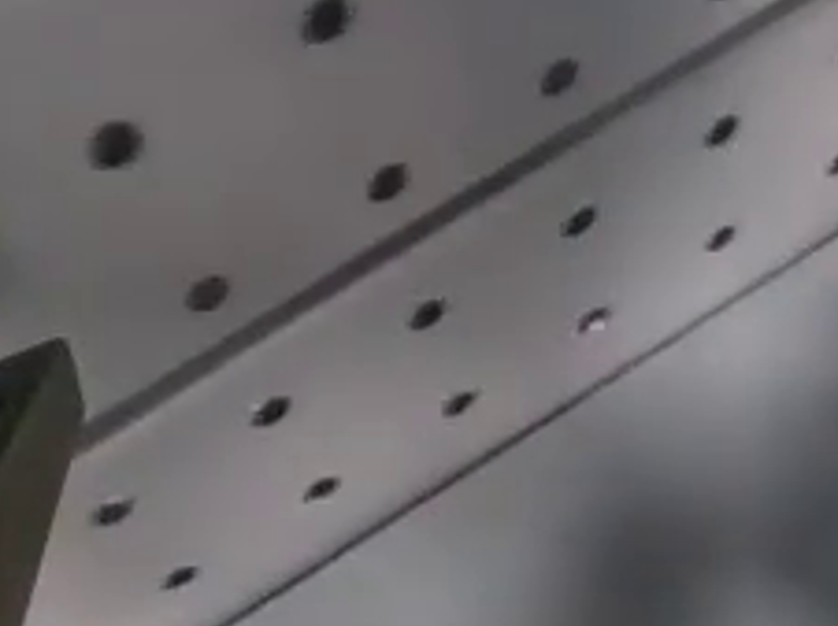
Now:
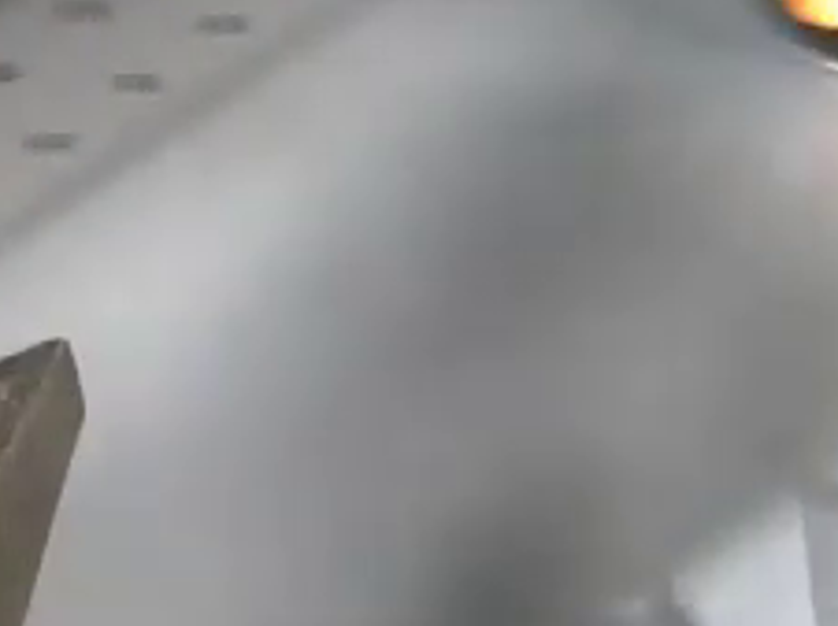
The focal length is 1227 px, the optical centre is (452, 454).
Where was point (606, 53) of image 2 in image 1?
out of view
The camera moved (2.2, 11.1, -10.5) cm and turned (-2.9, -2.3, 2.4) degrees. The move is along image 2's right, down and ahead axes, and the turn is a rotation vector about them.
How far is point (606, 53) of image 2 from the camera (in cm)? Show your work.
Same point in image 1: out of view, so can't triangulate
Depth by eye ≈ 27.9 cm
